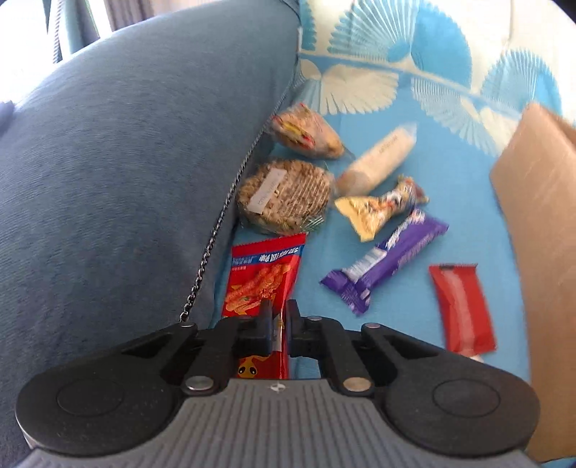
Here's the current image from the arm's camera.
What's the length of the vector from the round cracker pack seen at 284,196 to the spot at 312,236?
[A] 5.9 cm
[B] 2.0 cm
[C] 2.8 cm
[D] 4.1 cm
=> D
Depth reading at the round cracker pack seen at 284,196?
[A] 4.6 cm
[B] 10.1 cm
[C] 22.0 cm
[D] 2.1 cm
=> C
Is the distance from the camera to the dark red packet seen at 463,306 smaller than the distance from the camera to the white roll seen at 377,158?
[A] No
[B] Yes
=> B
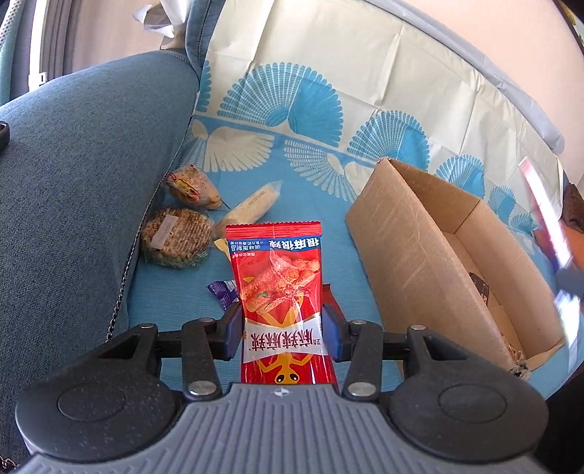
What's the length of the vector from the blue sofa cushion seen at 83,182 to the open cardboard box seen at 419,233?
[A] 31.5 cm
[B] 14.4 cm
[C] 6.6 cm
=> A
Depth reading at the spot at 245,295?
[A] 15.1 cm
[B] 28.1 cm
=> A
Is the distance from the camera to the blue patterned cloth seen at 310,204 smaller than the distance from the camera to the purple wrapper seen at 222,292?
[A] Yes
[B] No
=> B
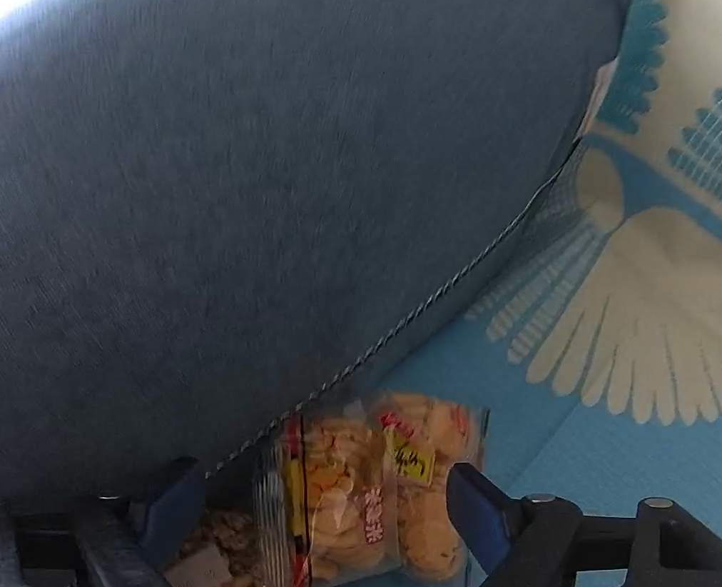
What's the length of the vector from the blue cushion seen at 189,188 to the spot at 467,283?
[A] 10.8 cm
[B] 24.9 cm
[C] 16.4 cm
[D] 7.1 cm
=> C
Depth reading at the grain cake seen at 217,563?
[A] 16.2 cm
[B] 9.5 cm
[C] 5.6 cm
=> A
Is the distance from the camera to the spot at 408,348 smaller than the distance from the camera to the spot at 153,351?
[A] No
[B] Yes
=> A
